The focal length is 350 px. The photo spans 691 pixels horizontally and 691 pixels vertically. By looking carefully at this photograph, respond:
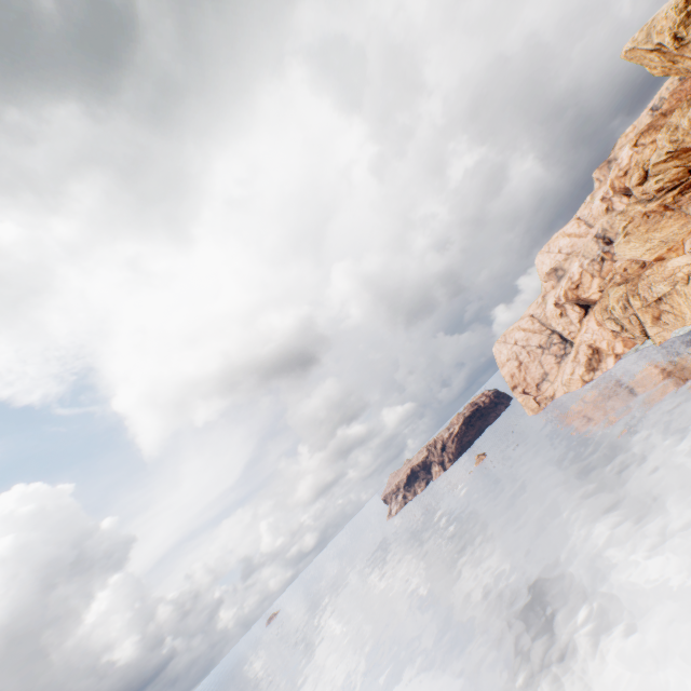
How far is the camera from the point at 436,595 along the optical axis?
7462cm

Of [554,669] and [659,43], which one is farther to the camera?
[659,43]

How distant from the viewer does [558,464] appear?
76.8m

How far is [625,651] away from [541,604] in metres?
15.4

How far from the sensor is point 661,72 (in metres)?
54.1

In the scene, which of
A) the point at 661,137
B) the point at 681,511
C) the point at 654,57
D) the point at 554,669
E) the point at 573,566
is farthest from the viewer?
the point at 661,137

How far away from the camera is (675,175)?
236ft

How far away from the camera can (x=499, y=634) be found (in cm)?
4894

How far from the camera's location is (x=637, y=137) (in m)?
78.2

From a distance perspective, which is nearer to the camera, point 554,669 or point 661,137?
point 554,669

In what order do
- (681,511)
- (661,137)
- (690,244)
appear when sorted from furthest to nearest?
(690,244) > (661,137) > (681,511)

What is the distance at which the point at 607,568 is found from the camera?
4253cm

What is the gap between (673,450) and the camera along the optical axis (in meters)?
49.8

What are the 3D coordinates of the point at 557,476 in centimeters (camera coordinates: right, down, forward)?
(4463, 2760, 7269)

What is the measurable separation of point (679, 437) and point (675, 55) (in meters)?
55.3

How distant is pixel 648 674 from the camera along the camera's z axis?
29781mm

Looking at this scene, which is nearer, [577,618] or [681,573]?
[681,573]

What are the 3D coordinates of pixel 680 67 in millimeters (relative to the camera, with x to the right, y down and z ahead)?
(50183, -41617, 51719)

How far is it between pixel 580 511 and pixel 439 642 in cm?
3274

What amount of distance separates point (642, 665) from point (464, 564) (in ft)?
160

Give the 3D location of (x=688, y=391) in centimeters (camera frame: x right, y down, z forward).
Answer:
(5810, 778, 5856)

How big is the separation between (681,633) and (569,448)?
5335cm

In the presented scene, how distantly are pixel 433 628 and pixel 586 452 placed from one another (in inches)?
1794
